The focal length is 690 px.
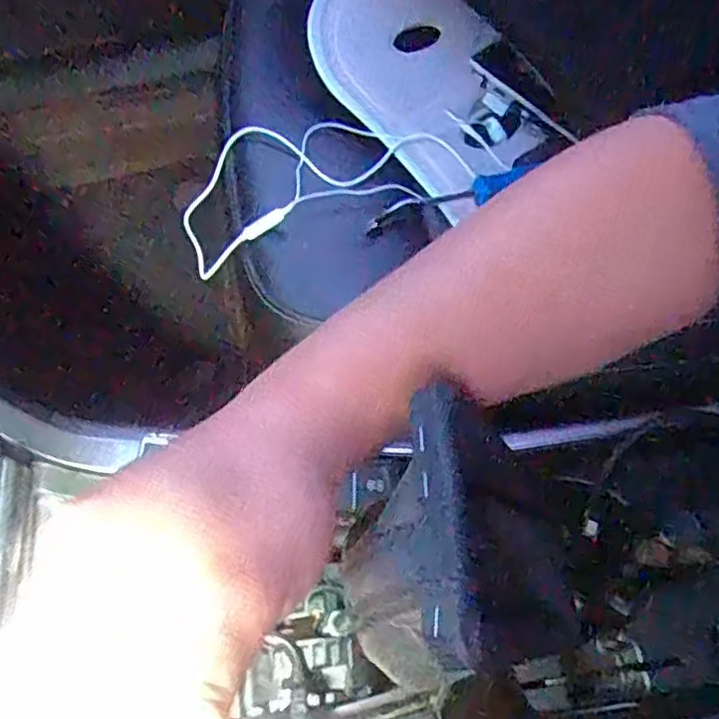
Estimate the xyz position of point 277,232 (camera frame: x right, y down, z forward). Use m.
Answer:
(-0.055, -0.085, 0.460)

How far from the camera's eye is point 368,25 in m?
0.52

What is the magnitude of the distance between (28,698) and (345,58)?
44.6 cm

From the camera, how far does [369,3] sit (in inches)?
19.80

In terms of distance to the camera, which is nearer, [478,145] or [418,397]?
[418,397]

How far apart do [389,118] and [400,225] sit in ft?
0.31

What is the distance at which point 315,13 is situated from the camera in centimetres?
49.8

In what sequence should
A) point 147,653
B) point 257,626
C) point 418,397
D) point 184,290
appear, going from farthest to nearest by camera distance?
point 184,290, point 147,653, point 418,397, point 257,626

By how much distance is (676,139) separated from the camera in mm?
296

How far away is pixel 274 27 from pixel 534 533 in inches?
15.39

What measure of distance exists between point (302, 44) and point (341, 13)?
0.04 meters

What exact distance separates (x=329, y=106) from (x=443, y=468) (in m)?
0.36

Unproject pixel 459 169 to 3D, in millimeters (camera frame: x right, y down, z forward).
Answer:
(74, -140, 506)

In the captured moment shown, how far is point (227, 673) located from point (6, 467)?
7.18 inches

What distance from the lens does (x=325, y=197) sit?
1.511 ft

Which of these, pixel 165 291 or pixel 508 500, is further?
pixel 165 291

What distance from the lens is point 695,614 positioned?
14.74 inches

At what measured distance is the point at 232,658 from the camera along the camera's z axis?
7.77 inches

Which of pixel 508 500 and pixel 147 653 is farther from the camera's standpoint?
pixel 508 500

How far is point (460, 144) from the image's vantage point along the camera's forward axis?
1.719ft

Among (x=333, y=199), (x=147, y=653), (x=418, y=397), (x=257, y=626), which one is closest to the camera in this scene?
(x=257, y=626)

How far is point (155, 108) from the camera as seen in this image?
19.67 inches

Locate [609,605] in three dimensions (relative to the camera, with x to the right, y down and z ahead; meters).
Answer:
(0.141, 0.139, 0.387)
